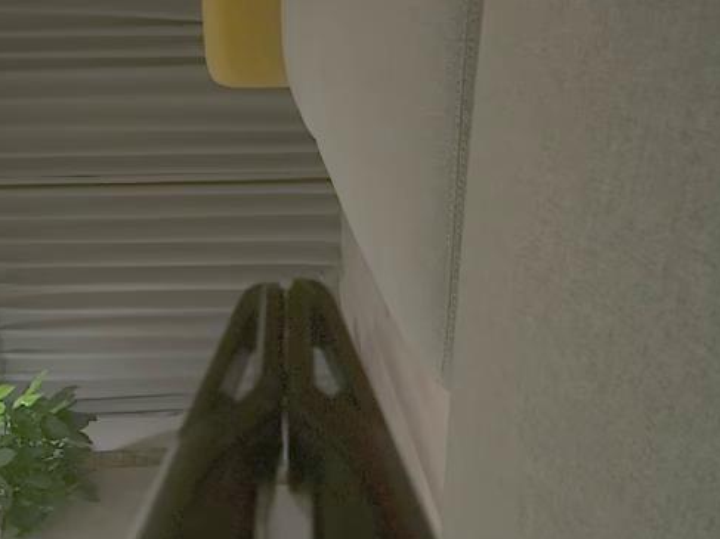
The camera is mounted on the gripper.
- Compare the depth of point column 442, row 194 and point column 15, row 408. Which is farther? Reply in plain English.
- Point column 15, row 408 is more distant.
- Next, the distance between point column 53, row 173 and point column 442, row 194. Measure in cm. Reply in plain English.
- 343 cm or so.
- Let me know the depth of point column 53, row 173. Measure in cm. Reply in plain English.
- Close to 360 cm.
